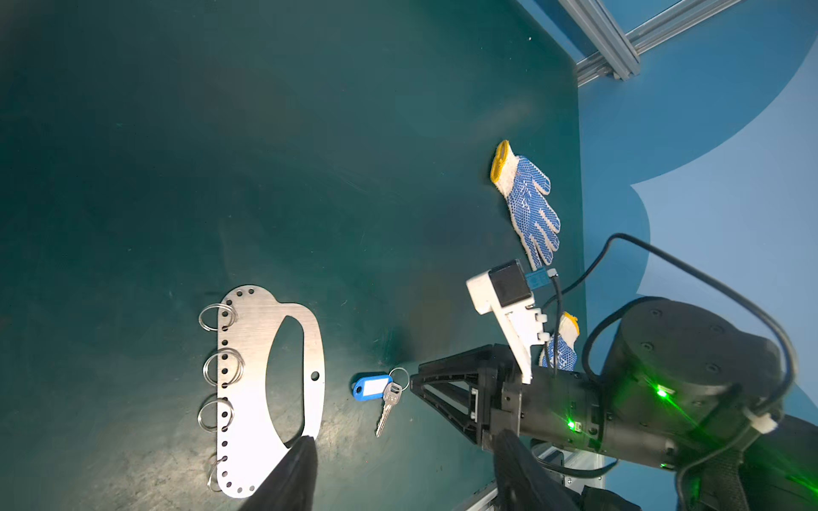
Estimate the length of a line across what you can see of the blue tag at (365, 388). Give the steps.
Physical size ≈ 3.6 cm
Edges: (352, 390), (386, 385)
Size in pixels = √((386 - 352)² + (390 - 385)²) = 34 px
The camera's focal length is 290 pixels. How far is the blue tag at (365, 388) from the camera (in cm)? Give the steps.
Distance from the camera = focal length × physical size / size in pixels = 290 × 3.6 / 34 = 30.7 cm
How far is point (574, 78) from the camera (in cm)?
61.3
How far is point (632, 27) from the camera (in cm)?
54.7
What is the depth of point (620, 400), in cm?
19.0
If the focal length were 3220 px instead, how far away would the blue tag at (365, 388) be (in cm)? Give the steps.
Distance from the camera = focal length × physical size / size in pixels = 3220 × 3.6 / 34 = 340.9 cm
